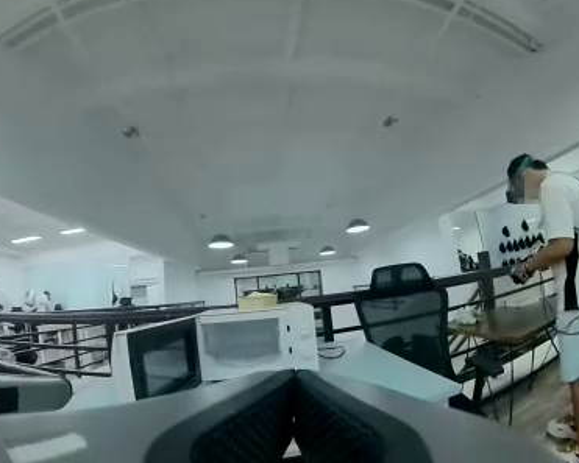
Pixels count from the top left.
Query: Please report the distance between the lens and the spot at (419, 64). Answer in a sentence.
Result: It's about 8.2 feet away.
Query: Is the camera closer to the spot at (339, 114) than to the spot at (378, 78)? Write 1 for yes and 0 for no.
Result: 0
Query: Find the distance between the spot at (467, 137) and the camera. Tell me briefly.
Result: Estimated at 9.7 feet.
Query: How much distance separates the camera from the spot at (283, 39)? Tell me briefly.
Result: Roughly 7.4 feet from the viewpoint.
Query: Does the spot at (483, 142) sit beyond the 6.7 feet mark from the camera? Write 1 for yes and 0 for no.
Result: 1
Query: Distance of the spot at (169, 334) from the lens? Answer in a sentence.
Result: It's roughly 2.0 feet from the lens.
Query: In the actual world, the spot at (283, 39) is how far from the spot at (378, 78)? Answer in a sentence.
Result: They're about 4.3 feet apart.
